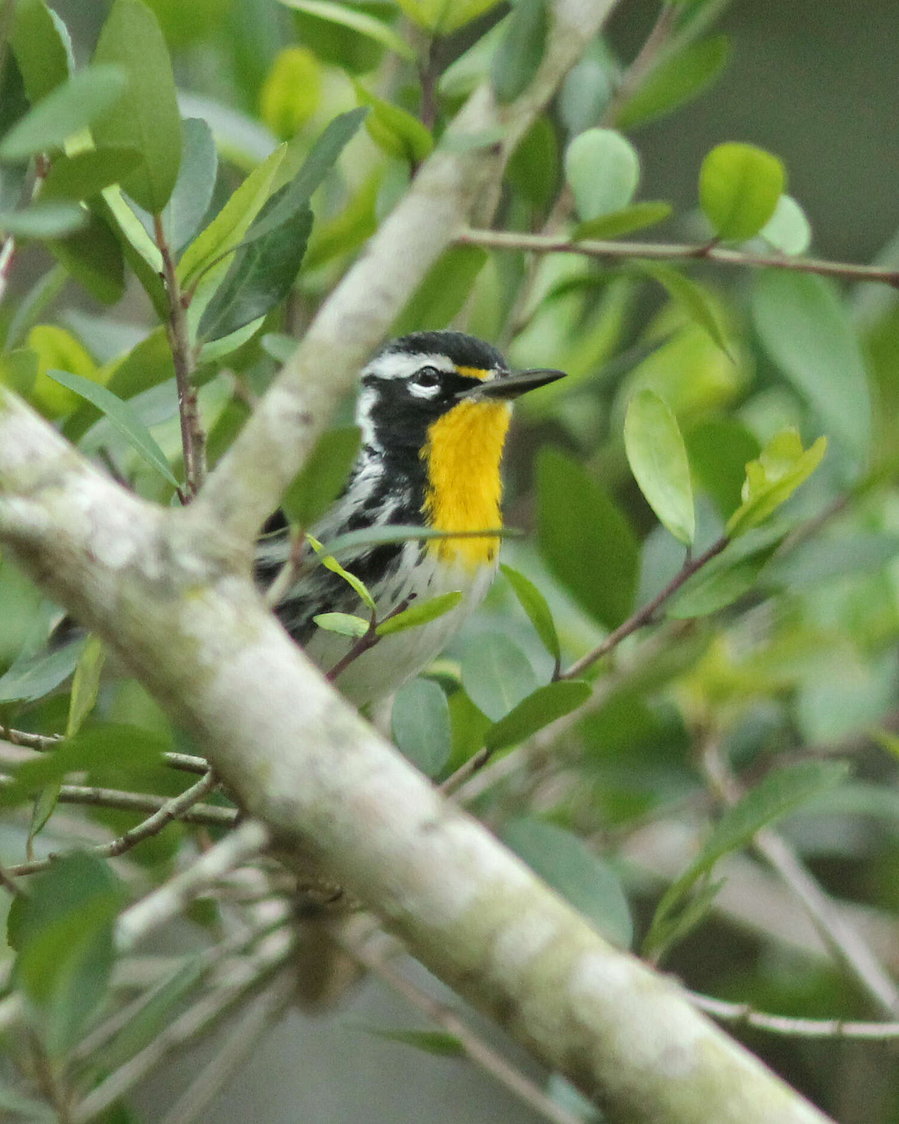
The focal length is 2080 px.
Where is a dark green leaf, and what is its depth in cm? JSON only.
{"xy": [67, 945], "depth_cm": 29.3}
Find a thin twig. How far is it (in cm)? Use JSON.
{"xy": [182, 370], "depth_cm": 34.4}
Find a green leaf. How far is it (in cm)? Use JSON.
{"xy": [752, 822], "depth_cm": 36.4}
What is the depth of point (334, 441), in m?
0.311
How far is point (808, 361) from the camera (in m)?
0.433
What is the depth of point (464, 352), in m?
0.515
